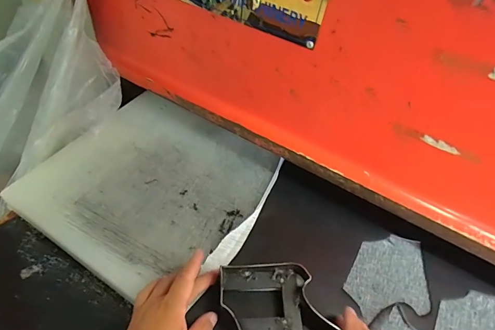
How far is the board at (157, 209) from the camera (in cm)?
51.1
